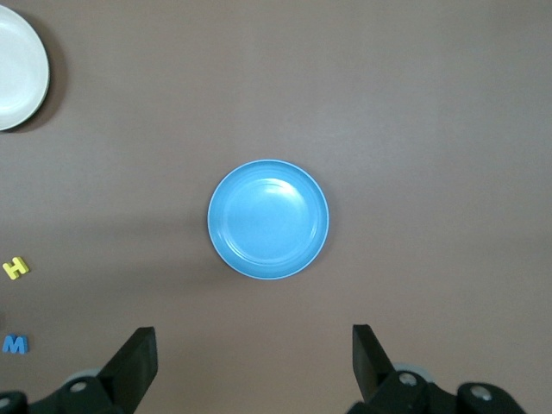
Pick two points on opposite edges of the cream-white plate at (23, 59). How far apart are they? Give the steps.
Real size ~ 15.4 cm
Opposite edges: (24, 20), (24, 120)
Size in the image = 120 - 20 = 100 px
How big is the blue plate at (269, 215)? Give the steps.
Real size ~ 19.8 cm
Opposite edges: (208, 219), (329, 219)
Size in the image = 329 - 208 = 121 px
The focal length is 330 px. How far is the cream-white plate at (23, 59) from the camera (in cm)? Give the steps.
Depth = focal length * real size / size in the image = 330 * 15.4 / 100 = 50.8 cm
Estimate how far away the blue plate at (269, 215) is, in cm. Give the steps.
Depth = focal length * real size / size in the image = 330 * 19.8 / 121 = 54.0 cm
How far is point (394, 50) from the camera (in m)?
0.541
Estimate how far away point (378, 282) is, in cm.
57.6
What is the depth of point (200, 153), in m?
0.558
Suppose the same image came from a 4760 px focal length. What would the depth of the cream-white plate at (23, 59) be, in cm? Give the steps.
Depth = focal length * real size / size in the image = 4760 * 15.4 / 100 = 733.0 cm
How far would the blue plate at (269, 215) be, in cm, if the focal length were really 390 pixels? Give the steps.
Depth = focal length * real size / size in the image = 390 * 19.8 / 121 = 63.8 cm
